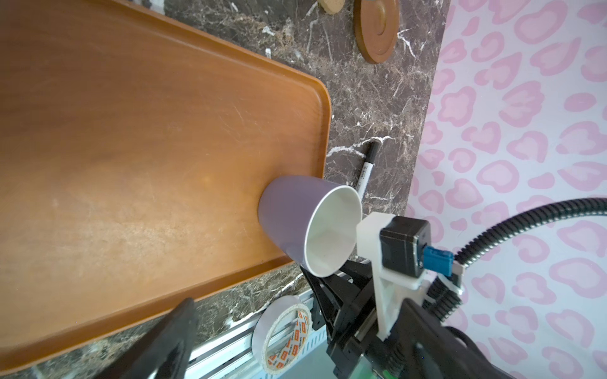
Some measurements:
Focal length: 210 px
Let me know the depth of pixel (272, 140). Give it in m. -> 0.241
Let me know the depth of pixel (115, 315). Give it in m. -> 0.175
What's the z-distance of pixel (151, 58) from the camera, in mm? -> 155
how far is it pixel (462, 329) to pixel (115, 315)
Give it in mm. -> 756
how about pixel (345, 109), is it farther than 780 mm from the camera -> No.
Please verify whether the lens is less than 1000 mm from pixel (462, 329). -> Yes.
